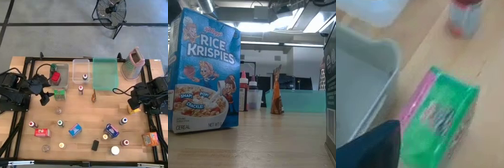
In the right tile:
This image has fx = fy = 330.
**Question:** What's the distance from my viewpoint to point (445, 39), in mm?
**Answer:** Roughly 376 millimetres

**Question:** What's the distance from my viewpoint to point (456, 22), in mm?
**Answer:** Roughly 352 millimetres

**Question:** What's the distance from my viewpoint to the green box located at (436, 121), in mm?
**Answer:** Roughly 213 millimetres

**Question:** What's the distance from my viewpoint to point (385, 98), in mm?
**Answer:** Roughly 300 millimetres

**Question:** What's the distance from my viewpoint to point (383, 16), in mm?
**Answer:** Roughly 356 millimetres

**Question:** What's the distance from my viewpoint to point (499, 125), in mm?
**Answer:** Roughly 339 millimetres

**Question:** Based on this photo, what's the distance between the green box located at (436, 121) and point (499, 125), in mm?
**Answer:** Roughly 147 millimetres

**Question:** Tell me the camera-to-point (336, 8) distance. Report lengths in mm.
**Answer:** Roughly 392 millimetres

